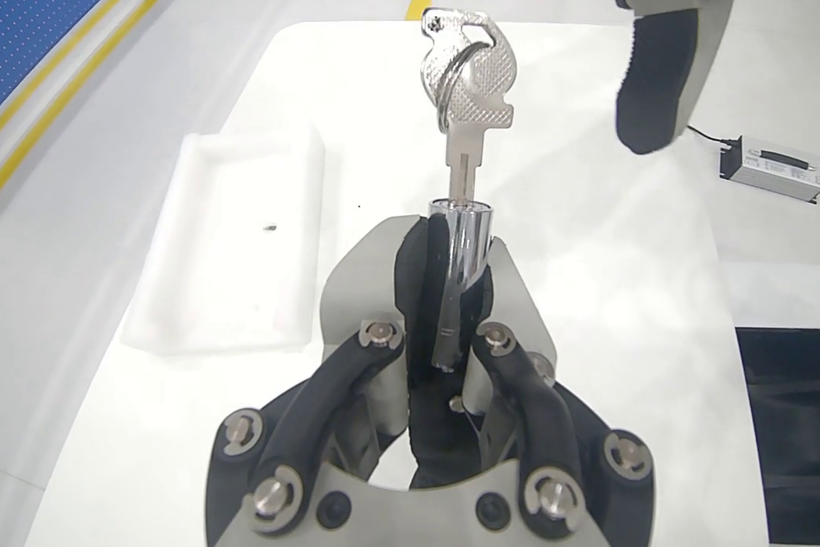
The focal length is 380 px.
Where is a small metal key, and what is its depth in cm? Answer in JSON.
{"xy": [468, 73], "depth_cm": 9.4}
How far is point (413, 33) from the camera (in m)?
0.58
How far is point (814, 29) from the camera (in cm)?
145.8
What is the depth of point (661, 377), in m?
0.31
